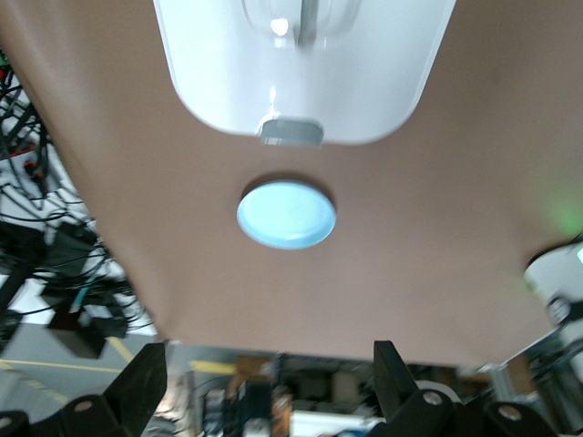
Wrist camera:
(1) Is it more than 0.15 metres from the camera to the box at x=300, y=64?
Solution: Yes
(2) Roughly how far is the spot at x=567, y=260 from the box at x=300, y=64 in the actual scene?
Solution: 0.692 metres
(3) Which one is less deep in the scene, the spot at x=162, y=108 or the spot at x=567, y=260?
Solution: The spot at x=162, y=108
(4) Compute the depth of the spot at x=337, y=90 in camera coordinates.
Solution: 0.331 metres
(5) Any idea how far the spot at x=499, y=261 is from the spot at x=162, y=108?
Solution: 0.746 metres
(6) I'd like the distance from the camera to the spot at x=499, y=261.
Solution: 0.774 metres
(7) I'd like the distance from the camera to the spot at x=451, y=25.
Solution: 0.421 metres
